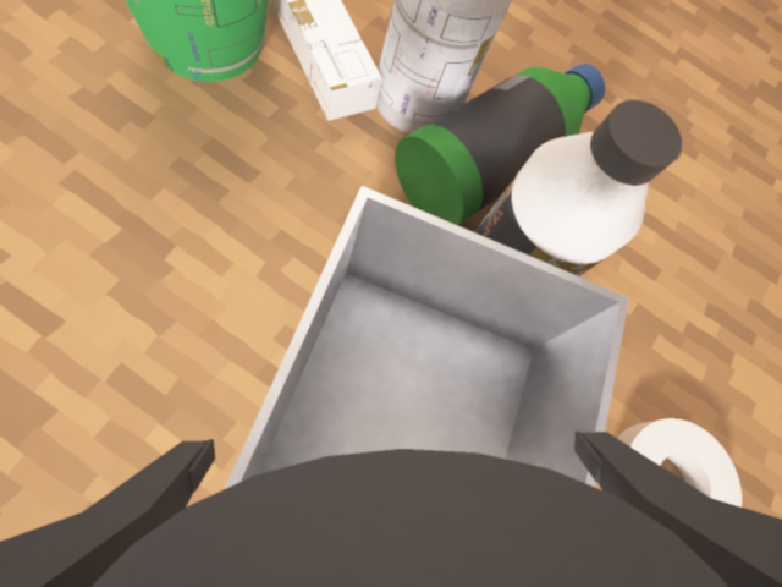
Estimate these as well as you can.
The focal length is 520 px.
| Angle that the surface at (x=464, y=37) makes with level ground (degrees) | 90 |
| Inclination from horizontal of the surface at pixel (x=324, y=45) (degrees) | 0 |
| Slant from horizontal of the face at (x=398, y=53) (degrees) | 90 |
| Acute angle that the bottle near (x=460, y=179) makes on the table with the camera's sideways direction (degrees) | 39 |
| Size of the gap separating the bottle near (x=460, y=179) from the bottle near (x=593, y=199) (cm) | 0.6 |
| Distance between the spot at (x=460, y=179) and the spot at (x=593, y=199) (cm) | 8.3 |
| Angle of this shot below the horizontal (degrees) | 67 |
